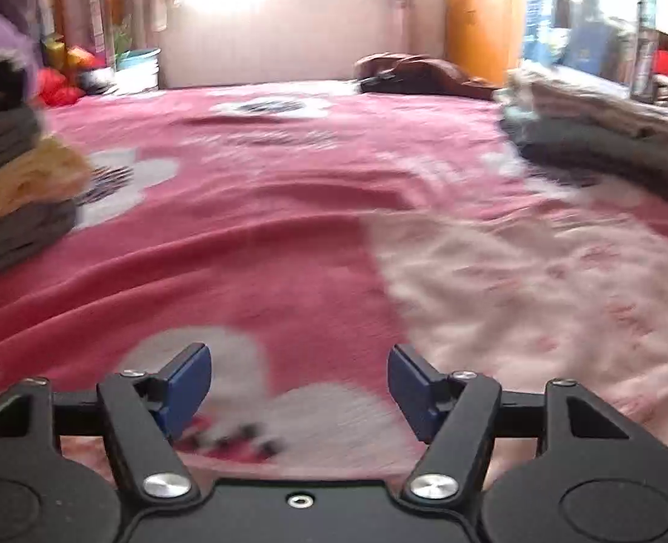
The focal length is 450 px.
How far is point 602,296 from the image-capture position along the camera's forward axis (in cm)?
29.2

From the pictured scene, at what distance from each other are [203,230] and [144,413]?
284 millimetres

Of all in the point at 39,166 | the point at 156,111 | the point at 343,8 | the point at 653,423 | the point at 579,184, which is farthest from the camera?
the point at 343,8

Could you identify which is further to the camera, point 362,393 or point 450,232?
point 450,232

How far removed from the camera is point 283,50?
3007 millimetres

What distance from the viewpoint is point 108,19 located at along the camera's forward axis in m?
1.780

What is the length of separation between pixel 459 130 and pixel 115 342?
57.5cm

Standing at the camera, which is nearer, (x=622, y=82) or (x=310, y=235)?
(x=310, y=235)

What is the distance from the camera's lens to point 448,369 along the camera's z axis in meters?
0.238

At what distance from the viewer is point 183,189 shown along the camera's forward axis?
1.415 ft

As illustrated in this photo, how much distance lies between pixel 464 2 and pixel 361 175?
9.718 feet

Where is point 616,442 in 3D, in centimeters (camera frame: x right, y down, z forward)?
(5.4, 3.3, 6.9)

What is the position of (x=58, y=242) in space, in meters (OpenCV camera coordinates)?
(-0.236, -0.023, 0.337)

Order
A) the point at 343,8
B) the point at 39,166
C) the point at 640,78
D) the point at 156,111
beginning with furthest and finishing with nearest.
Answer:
the point at 343,8 > the point at 640,78 > the point at 156,111 > the point at 39,166

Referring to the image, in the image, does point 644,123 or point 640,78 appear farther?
point 640,78

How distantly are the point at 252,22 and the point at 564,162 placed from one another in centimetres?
297.3

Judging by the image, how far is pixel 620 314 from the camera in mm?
275

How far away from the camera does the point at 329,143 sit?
571 millimetres

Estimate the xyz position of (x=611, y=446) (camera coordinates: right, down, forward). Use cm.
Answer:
(5.2, 3.3, 6.8)

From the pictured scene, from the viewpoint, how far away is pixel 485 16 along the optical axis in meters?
2.437

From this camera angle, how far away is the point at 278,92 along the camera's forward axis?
0.906 metres

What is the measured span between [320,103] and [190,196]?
45.8 centimetres

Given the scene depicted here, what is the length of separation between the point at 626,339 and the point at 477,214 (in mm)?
186
